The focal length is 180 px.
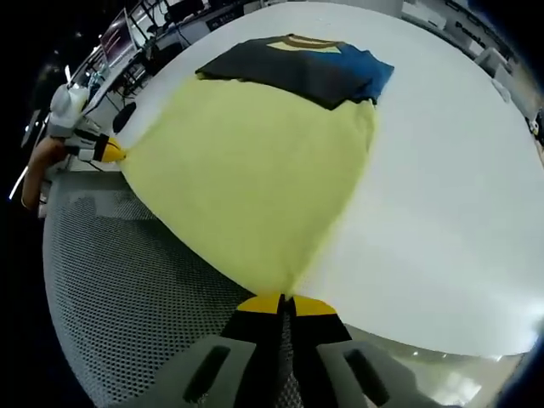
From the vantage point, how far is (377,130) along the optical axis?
16.6 cm

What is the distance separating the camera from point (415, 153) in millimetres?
153

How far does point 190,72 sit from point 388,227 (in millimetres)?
481

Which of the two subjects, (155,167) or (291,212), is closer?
(291,212)

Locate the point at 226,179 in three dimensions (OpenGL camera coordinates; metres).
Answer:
(-0.056, 0.034, -0.175)

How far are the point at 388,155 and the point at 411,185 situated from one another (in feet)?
0.129

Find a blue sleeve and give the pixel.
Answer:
(366,66)

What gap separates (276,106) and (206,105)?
0.118 metres

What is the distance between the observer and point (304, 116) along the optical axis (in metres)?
0.185

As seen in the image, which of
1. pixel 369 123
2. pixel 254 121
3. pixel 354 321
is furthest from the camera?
pixel 254 121

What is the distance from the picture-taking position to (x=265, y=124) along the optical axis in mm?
191

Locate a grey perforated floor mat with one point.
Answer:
(127, 280)

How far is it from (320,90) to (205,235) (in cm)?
22.0

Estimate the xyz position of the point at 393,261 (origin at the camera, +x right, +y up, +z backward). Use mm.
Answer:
(100, -44, -134)

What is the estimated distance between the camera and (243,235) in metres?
0.153

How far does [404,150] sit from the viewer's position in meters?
0.156

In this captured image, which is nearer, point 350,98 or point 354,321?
point 354,321

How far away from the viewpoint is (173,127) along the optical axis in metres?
0.224

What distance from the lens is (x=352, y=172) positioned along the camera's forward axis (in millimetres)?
159
